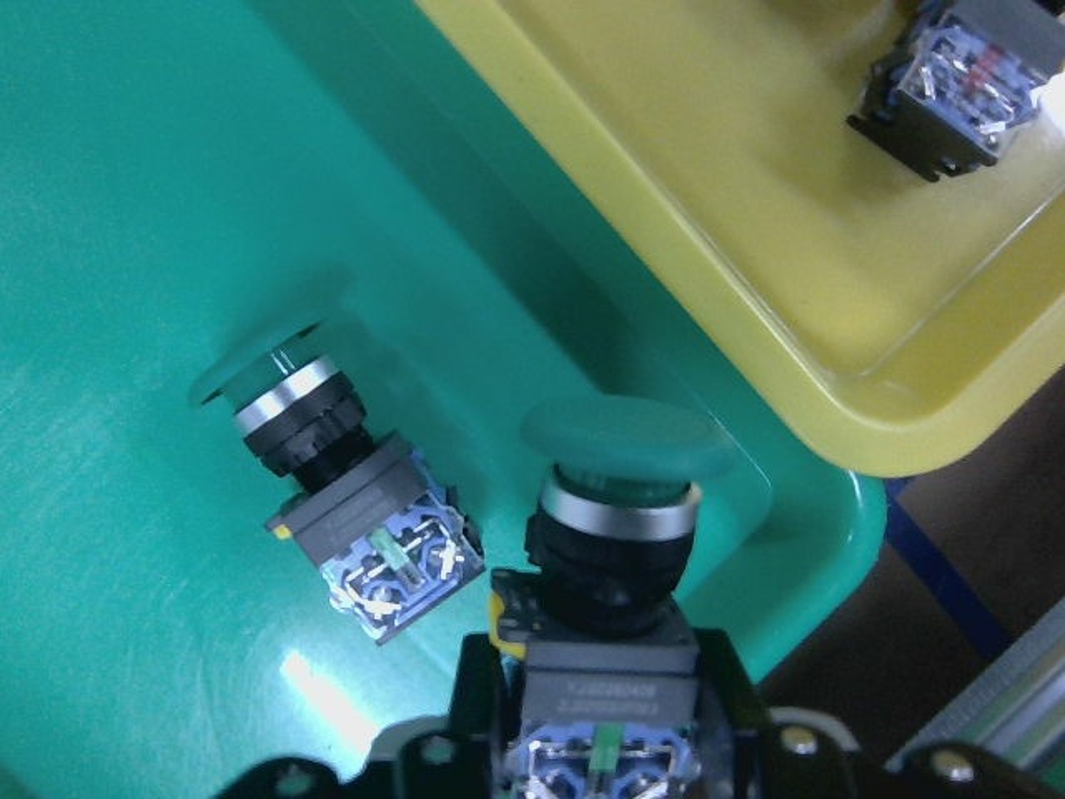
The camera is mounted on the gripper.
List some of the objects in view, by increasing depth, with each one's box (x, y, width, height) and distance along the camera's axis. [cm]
green plastic tray: [0, 0, 884, 799], 20.2 cm
yellow plastic tray: [419, 0, 646, 476], 22.3 cm

